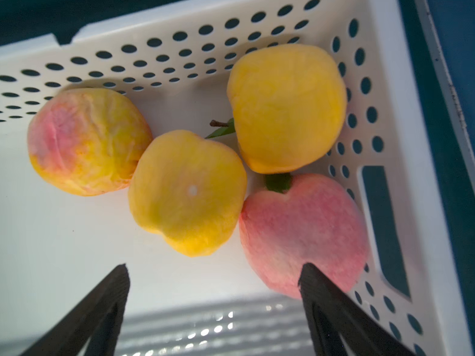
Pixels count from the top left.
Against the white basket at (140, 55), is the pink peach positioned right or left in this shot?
right
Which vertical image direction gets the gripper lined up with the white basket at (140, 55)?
up
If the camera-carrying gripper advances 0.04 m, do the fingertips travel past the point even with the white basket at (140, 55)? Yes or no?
no
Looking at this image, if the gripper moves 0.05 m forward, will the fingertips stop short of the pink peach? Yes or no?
no
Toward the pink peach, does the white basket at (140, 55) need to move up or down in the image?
down
